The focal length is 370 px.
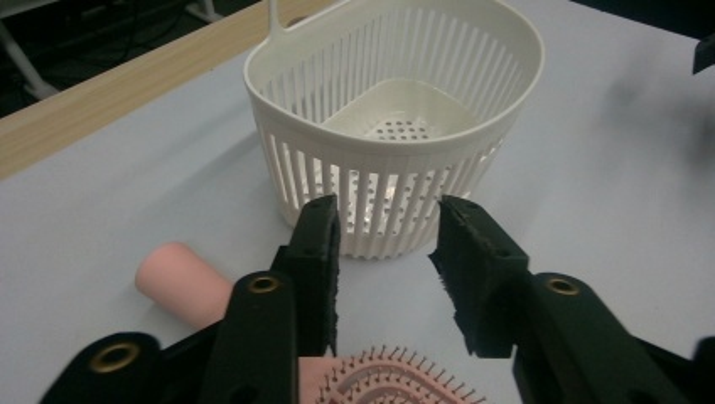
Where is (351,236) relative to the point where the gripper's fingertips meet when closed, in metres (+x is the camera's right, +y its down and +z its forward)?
(-0.013, 0.011, 0.079)

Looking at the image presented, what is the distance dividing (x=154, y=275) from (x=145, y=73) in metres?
0.241

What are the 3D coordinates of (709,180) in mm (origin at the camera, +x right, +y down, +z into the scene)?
(274, -17, 283)

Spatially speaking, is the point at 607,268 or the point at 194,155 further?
the point at 194,155

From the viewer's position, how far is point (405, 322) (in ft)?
0.649

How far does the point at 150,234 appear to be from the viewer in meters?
0.217

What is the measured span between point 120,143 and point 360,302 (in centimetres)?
20.3

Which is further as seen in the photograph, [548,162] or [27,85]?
[27,85]

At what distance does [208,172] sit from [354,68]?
0.122m

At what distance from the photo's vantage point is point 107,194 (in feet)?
0.761

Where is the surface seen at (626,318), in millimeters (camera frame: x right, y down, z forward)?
(155, 67, 209)

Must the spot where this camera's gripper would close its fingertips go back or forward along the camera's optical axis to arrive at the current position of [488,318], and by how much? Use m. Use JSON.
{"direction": "back", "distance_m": 0.036}

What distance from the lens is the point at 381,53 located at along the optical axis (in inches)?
10.02

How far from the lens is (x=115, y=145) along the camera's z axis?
10.12 inches

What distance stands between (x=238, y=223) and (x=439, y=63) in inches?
6.85

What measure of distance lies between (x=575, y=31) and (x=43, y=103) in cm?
53.7

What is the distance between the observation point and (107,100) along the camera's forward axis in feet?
1.007

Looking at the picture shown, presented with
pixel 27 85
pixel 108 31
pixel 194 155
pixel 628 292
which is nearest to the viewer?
pixel 628 292

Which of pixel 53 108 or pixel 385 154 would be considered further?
pixel 53 108

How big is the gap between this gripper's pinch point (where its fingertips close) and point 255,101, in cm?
7.8

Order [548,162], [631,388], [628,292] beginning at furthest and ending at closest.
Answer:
[548,162] > [628,292] > [631,388]

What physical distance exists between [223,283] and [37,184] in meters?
0.156

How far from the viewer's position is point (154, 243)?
214 millimetres

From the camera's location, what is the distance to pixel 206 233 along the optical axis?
8.68 inches

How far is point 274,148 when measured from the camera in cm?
16.6

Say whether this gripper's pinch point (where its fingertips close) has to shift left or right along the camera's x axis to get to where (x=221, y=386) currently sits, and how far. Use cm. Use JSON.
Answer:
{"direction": "left", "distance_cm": 2.7}

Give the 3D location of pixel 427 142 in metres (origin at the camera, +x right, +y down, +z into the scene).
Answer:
(0.026, -0.022, 0.135)
